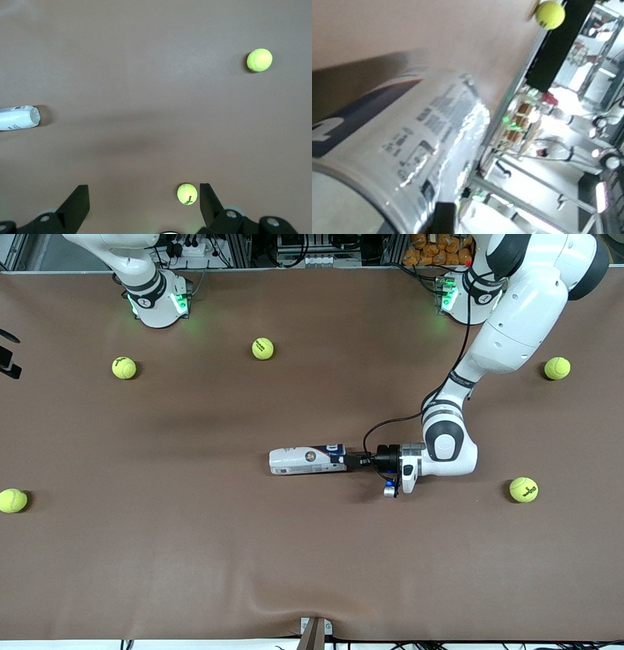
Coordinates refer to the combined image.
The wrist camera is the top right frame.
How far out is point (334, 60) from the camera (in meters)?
0.204

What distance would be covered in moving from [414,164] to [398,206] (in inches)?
0.82

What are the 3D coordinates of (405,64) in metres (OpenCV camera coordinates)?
(-0.045, -0.038, 0.307)

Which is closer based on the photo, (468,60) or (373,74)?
(373,74)

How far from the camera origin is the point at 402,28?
0.267m

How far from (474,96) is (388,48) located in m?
0.067

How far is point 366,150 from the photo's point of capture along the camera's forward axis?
138mm

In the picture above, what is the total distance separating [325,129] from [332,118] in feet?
0.038

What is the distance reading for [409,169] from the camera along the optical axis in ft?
0.471

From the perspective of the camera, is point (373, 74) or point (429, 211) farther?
point (373, 74)

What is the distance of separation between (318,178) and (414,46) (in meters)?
0.142

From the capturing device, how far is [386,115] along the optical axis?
163 mm

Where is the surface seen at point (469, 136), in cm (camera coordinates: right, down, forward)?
(0.1, 0.9, 20.7)

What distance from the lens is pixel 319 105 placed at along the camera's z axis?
214 millimetres

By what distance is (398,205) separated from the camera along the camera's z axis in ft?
0.424

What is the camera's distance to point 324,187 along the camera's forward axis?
190mm

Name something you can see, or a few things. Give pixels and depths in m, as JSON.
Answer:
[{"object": "can", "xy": [359, 158], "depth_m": 0.133}]
